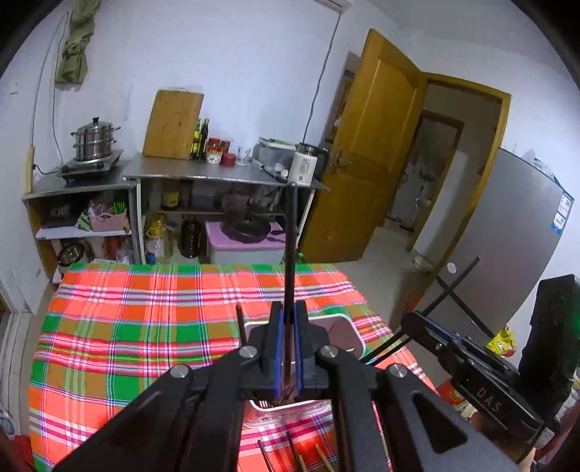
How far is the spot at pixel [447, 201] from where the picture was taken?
Roughly 2229 mm.
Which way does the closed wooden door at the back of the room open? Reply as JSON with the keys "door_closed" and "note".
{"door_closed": false, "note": "The wooden door is not closed; it is standing open."}
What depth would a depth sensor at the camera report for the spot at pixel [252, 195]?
Roughly 1522 mm.
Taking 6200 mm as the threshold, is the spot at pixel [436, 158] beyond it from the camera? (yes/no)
No.
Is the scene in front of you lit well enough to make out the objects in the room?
Yes, the room is lit well enough to make out the objects clearly.
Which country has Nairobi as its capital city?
Kenya
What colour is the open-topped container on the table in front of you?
The container is white.
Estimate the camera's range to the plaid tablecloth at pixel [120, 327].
Roughly 292 mm.
